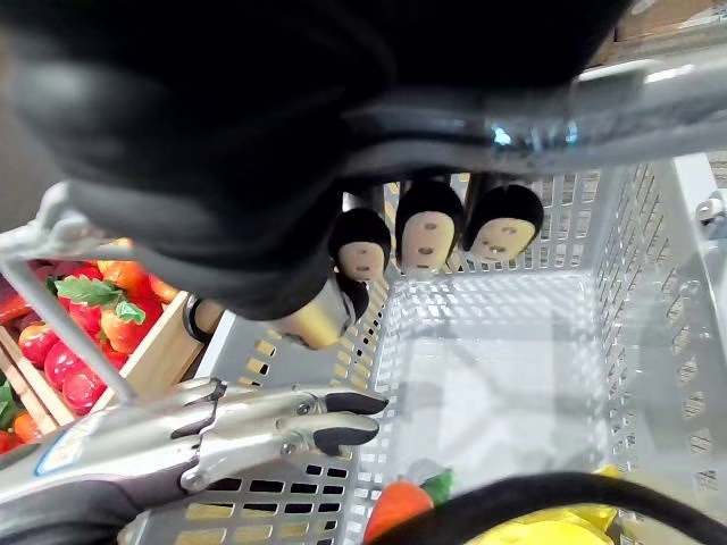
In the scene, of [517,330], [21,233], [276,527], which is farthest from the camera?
[517,330]

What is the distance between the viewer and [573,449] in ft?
0.900

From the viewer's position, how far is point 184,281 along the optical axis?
0.227ft

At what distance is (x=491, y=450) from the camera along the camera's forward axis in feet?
0.968

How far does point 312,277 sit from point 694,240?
166 mm

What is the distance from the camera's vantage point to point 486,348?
344 mm

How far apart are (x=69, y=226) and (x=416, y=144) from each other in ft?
0.396

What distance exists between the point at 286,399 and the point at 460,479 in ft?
0.669

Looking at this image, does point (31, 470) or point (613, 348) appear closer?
point (31, 470)

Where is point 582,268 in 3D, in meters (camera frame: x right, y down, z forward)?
(0.226, -0.017, 0.340)

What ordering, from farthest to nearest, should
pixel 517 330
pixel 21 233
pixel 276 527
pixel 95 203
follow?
pixel 517 330 → pixel 276 527 → pixel 21 233 → pixel 95 203

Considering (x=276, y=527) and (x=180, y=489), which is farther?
(x=276, y=527)

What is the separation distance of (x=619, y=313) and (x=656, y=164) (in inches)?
5.17

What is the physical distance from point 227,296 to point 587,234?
33.5 centimetres

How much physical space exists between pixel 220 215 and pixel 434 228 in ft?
0.181

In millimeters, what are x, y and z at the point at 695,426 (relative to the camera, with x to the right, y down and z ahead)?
(142, 59, 140)

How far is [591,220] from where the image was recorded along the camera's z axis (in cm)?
29.4

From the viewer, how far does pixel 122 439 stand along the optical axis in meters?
0.146

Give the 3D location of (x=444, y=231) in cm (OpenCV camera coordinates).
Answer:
(2.4, -1.5, 9.1)

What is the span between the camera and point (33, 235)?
126mm

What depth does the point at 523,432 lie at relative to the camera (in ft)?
0.968

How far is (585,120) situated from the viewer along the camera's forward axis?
0.193 ft

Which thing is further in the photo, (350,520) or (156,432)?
(350,520)
